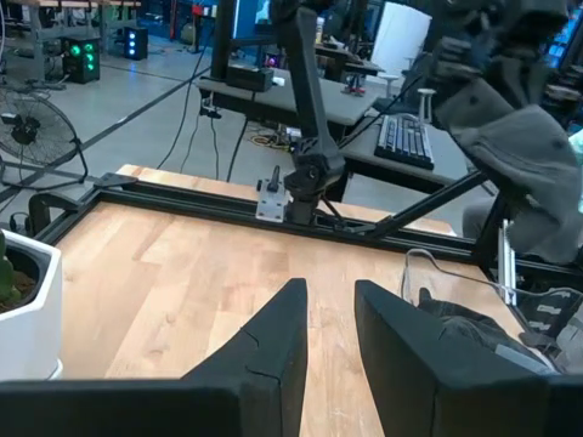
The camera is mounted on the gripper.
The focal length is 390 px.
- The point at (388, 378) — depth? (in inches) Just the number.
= 3.1
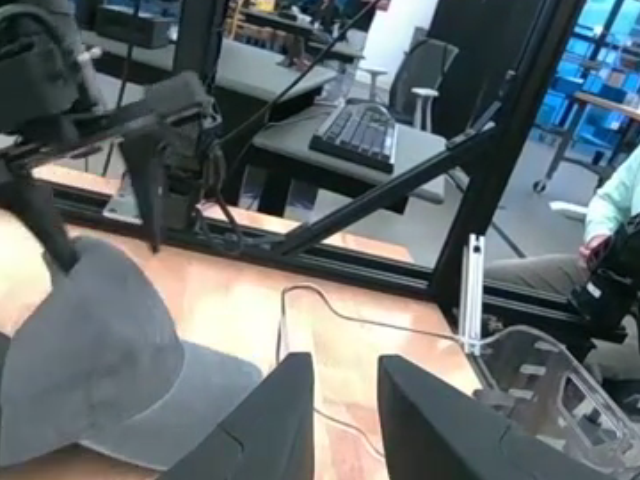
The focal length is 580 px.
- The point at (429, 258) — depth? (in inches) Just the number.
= 35.5
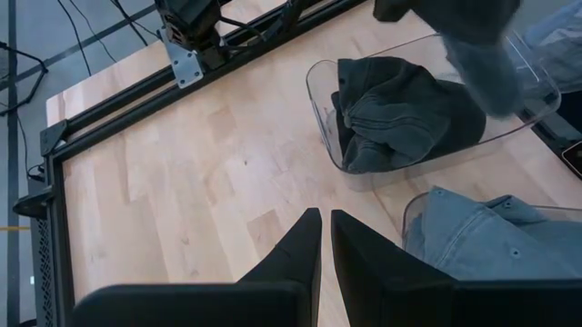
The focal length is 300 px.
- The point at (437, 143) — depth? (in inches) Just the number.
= 13.5
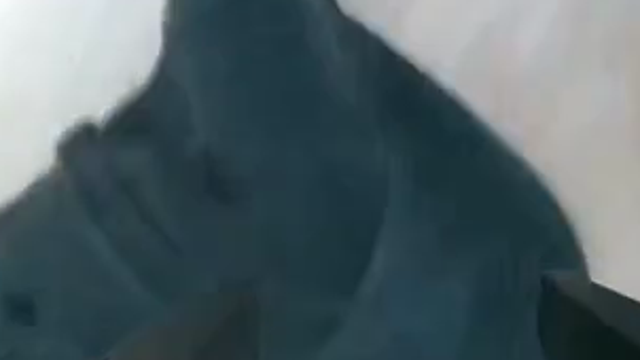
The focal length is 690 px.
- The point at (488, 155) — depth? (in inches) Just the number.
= 9.5
